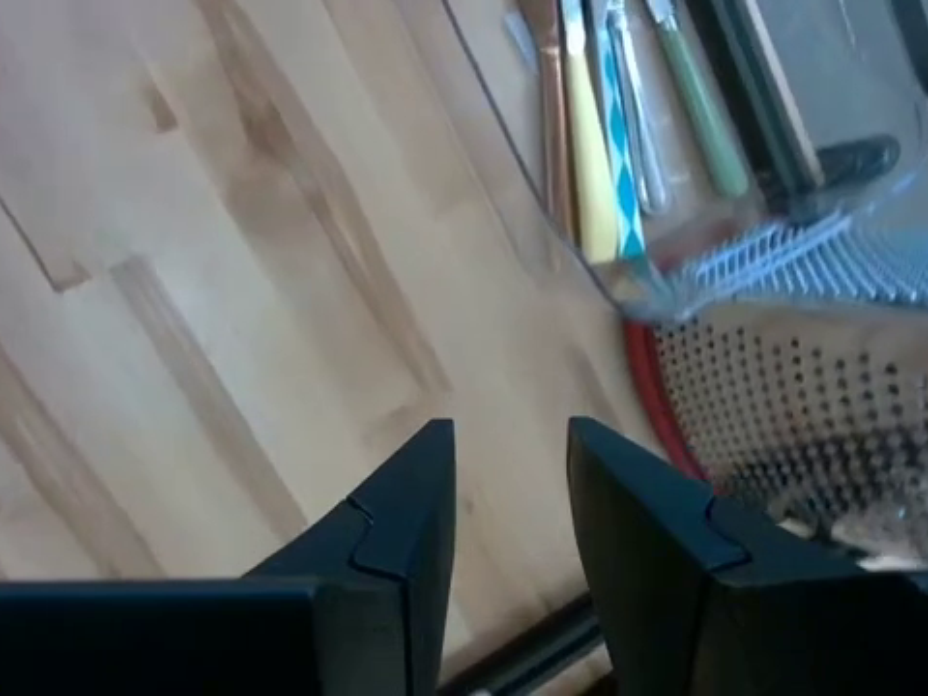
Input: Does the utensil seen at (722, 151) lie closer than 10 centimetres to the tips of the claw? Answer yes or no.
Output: No
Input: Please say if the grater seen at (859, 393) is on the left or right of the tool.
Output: Right
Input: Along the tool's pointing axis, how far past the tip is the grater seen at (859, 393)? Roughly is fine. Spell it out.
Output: Ten centimetres
